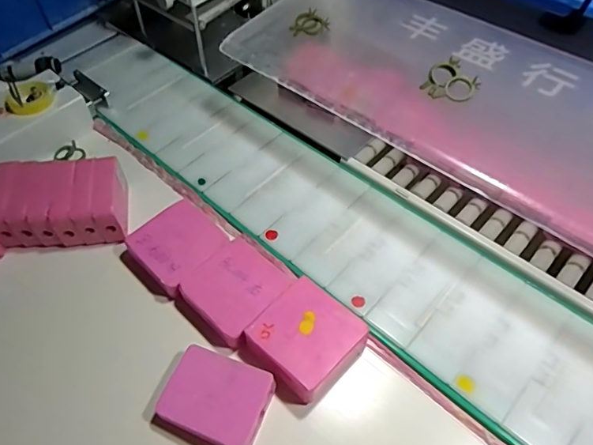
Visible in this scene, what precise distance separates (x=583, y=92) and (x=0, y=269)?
1.663 ft

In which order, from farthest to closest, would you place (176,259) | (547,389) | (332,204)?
(332,204) → (176,259) → (547,389)

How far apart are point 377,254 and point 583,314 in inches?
6.25

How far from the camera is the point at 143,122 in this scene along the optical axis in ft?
1.66

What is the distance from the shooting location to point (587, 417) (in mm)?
326

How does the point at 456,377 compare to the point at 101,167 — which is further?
the point at 101,167

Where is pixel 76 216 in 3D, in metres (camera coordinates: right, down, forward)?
(-0.185, -0.004, 0.379)

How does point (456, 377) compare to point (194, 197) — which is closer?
point (456, 377)

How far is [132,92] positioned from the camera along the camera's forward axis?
533 mm

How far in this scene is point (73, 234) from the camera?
396 mm

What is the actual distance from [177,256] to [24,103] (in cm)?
23.6

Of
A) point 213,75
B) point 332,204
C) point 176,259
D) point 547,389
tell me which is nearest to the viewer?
point 547,389

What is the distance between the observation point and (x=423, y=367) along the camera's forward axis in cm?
34.9

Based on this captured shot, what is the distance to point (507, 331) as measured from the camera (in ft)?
1.19

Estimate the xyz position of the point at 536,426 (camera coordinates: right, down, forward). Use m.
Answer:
(0.158, 0.136, 0.322)

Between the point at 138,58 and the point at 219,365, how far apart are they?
0.41 m

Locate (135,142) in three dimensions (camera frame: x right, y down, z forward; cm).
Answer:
(-17.3, -8.5, 48.9)

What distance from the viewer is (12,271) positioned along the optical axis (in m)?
0.40

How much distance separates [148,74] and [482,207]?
39.8 cm

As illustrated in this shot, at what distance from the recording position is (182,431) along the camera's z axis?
1.041 feet

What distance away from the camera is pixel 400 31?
43.1cm

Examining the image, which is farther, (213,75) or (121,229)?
(213,75)

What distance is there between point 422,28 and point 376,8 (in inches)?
1.99
